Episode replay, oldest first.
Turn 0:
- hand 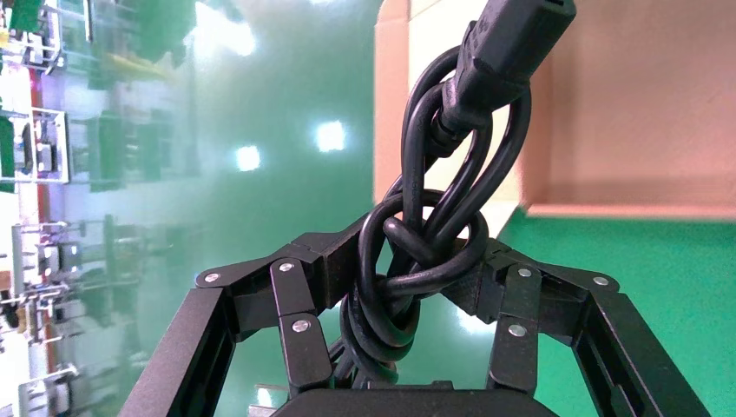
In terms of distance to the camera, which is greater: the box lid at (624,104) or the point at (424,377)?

the point at (424,377)

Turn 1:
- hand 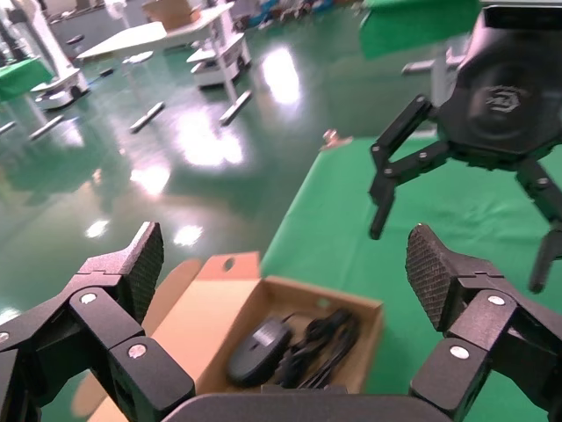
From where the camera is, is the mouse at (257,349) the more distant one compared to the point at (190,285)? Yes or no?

no

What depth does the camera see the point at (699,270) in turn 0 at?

~30.6 centimetres

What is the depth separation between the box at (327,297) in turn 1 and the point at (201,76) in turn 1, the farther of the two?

~319.1 centimetres

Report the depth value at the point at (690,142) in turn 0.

~30.5 centimetres

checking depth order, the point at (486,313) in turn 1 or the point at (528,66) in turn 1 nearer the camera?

the point at (486,313) in turn 1

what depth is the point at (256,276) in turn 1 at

~56.8 centimetres

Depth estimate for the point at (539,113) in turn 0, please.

~35.8 centimetres

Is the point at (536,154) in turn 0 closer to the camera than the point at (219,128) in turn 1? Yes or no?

yes

